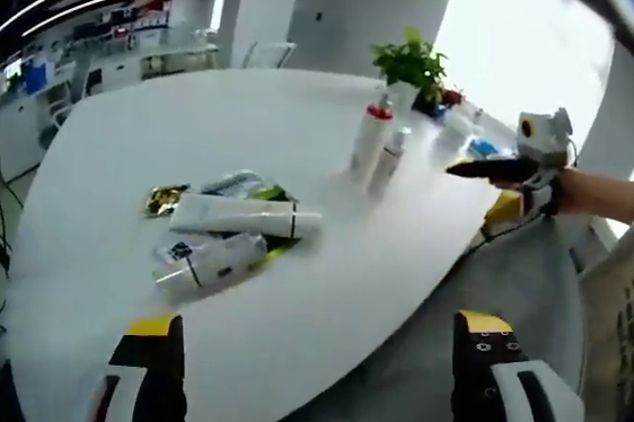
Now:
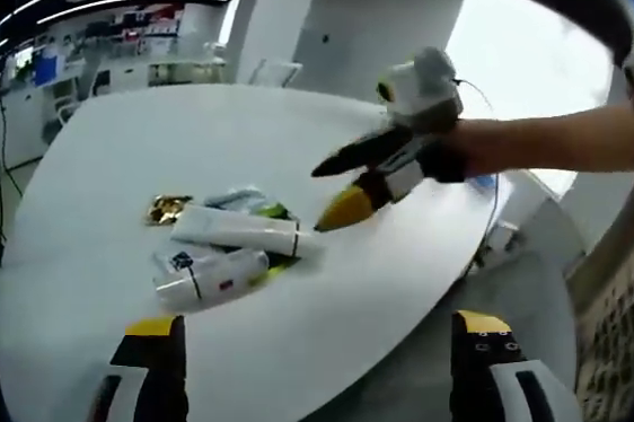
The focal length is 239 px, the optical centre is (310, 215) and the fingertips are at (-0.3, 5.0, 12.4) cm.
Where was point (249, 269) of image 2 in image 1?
[247, 254]
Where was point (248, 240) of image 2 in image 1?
[245, 225]
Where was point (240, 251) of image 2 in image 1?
[238, 236]
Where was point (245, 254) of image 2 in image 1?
[242, 240]
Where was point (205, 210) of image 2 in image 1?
[202, 197]
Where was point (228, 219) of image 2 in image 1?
[224, 205]
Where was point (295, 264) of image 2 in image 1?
[294, 245]
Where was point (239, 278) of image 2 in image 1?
[237, 264]
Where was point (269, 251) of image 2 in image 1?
[266, 234]
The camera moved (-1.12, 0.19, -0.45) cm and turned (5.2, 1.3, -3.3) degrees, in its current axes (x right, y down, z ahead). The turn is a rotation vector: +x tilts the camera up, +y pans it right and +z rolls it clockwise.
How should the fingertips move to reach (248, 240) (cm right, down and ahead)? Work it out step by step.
Match in image 1: (245, 225)
Lens distortion: too large to triangulate
Depth ≈ 27.1 cm
Right of the camera ≈ -7.2 cm
Down from the camera ≈ 3.0 cm
Offset = (right, down, depth) - fingertips = (-7.2, 3.0, 27.1) - (-0.3, 5.0, 12.4) = (-6.9, -2.0, 14.7) cm
Would the fingertips close on that exact spot? no
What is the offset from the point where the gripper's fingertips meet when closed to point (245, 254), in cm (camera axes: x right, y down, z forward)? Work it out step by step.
Match in image 1: (242, 240)
Lens distortion: small
With the camera's turn undone = (242, 240) rotated by (-5.2, -1.3, 3.3) degrees = (233, 258)
Parallax in x = 233 - 245 = -12 px
Pixels from centre = 233 - 310 = -77 px
Depth = (focal length × move right - pixels from centre × move ahead) / parallax = (239 × (-1.12) - (-77) × (-0.45)) / (-12) = (-267.68 - 34.65) / (-12) = -302.33 / (-12) = 25.2 cm
Right of the camera ≈ -7.1 cm
Down from the camera ≈ 4.3 cm
Offset = (right, down, depth) - fingertips = (-7.1, 4.3, 25.2) - (-0.3, 5.0, 12.4) = (-6.8, -0.7, 12.8) cm
Would the fingertips close on that exact spot? no
